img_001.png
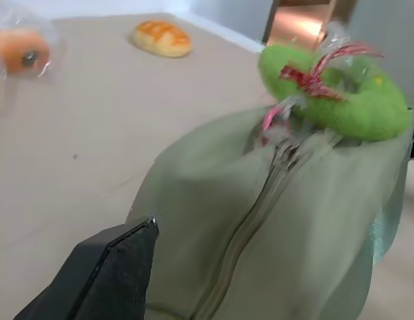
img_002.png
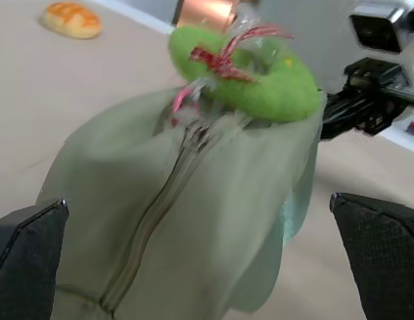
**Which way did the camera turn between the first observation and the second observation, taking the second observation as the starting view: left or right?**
left

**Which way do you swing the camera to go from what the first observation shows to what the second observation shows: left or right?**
right

